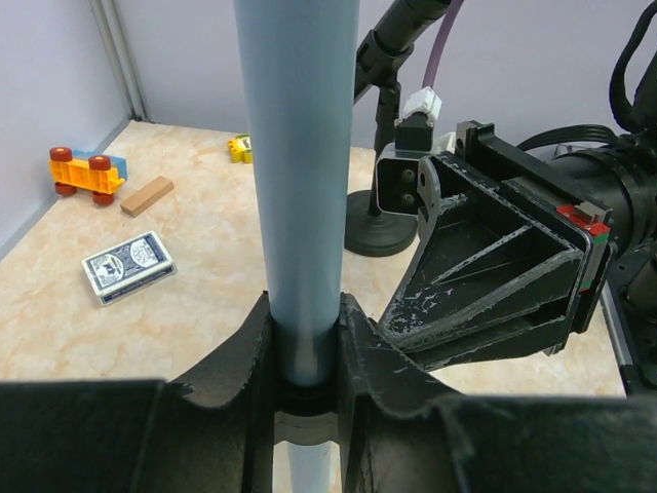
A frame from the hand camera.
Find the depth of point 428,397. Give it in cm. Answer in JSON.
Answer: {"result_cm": 7.0}
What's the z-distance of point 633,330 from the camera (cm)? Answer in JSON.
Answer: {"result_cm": 47.1}
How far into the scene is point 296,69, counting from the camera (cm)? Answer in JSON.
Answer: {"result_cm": 6.6}
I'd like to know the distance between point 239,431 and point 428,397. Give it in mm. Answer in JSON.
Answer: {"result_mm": 30}
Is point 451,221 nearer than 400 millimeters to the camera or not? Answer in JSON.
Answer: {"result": true}
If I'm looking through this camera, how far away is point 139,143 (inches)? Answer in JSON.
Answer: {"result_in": 27.7}
